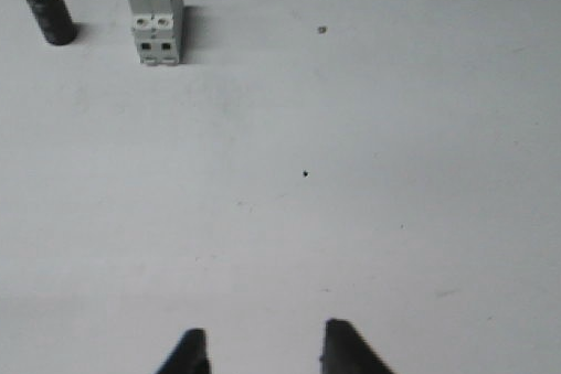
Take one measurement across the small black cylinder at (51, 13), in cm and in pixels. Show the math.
True size ≈ 2.7 cm
Edge pixels: (38, 21), (65, 7)
Size in pixels = √((65 - 38)² + (21 - 7)²) = 30 px
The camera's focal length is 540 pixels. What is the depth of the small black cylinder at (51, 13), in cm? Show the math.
Depth = focal length × true size / size in pixels = 540 × 2.7 / 30 = 48.6 cm
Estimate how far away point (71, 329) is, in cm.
36.9
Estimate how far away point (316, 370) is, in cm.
35.4
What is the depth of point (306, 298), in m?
0.379
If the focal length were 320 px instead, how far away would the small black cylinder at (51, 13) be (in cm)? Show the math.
Depth = focal length × true size / size in pixels = 320 × 2.7 / 30 = 28.8 cm
